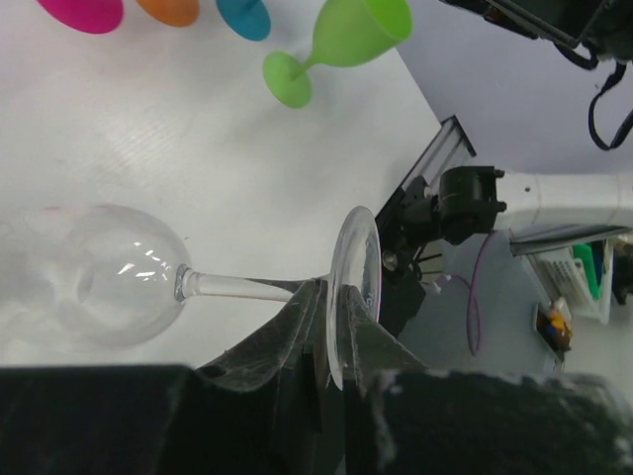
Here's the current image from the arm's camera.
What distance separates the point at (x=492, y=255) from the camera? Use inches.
31.7
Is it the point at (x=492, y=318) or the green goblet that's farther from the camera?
point at (x=492, y=318)
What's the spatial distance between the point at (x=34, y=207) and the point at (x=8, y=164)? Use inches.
1.4
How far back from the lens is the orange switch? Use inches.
can't see any orange switch
